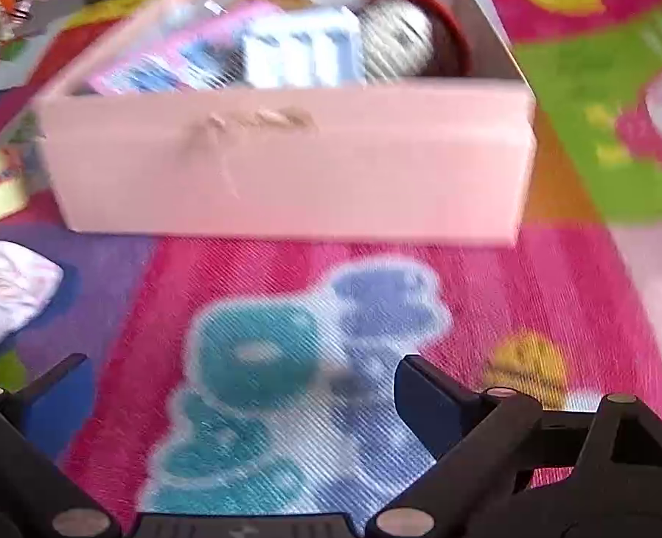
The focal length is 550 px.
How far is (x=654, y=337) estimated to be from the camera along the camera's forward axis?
181 mm

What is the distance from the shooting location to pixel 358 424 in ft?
0.544

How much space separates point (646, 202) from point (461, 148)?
11.5 centimetres

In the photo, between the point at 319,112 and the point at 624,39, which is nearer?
the point at 319,112

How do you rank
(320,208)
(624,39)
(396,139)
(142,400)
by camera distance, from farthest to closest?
(624,39), (320,208), (396,139), (142,400)

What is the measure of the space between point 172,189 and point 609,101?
26.0cm

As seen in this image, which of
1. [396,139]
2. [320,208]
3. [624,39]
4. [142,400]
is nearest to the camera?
[142,400]

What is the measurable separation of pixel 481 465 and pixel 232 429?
0.355ft

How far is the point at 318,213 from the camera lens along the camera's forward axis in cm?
21.9

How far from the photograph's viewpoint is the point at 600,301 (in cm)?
19.6

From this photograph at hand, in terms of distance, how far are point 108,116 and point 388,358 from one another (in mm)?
139

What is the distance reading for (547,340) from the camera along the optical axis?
0.185 meters

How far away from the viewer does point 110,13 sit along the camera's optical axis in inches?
17.86

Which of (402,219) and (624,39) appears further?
(624,39)

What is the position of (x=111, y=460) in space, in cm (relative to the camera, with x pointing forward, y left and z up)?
(15.5, 6.7, -6.1)

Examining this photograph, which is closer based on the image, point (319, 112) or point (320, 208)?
point (319, 112)

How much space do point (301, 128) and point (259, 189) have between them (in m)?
0.032

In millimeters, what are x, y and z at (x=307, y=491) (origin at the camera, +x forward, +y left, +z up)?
(149, 5, -64)

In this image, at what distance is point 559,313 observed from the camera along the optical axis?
19.4cm

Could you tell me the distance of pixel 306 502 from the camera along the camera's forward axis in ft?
0.481

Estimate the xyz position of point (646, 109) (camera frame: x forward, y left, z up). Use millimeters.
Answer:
(278, -190, 88)

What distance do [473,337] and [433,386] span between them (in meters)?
0.078

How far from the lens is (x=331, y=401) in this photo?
17.3 cm
